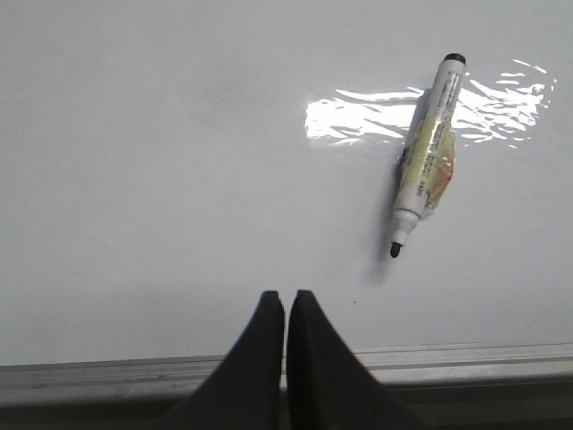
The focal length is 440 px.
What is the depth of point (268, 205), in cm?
25.9
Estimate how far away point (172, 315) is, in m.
0.239
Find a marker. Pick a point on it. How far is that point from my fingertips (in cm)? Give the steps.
Where the fingertips would meet: pixel (285, 322), depth ≈ 11.6 cm
Marker: pixel (426, 156), depth ≈ 24.2 cm
Forward = object depth - fingertip depth = 24.2 - 11.6 = 12.6 cm
Right of the fingertips ≈ 7.7 cm
Down from the fingertips ≈ -5.5 cm
Straight-line distance = sqrt(forward^2 + right^2 + down^2) = sqrt(12.6^2 + 7.7^2 + (-5.5)^2) = 15.8 cm
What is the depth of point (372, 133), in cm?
27.4
